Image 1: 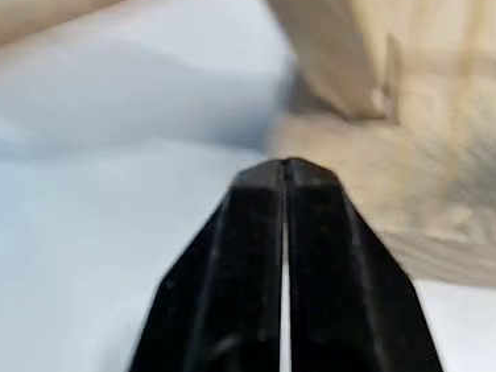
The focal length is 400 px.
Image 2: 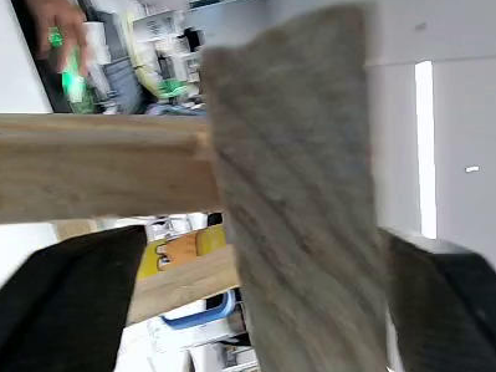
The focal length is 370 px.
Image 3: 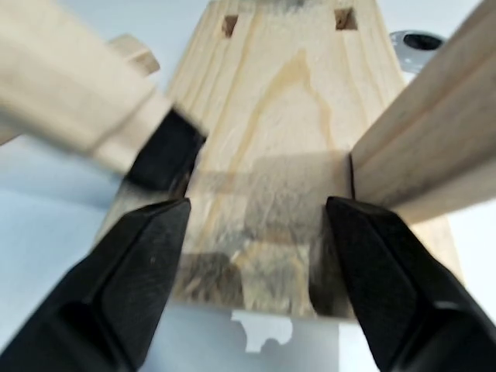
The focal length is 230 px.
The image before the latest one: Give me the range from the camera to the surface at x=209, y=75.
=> 0.077 m.
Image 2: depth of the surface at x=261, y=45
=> 0.075 m, roughly.
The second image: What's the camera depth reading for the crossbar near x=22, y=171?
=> I'd say 0.101 m.
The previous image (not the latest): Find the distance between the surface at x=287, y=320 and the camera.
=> Around 0.081 m.
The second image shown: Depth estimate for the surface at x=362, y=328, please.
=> About 0.078 m.
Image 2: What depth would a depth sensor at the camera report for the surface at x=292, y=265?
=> Estimated at 0.080 m.
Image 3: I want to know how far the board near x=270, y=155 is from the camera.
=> Roughly 0.114 m.
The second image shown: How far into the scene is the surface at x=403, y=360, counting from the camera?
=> Maybe 0.083 m.
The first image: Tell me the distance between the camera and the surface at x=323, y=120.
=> I'd estimate 0.112 m.
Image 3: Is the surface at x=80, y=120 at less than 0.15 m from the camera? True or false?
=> True.
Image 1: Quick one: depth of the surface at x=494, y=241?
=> It's roughly 0.088 m from the lens.
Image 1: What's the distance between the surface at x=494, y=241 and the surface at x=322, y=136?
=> Estimated: 0.048 m.
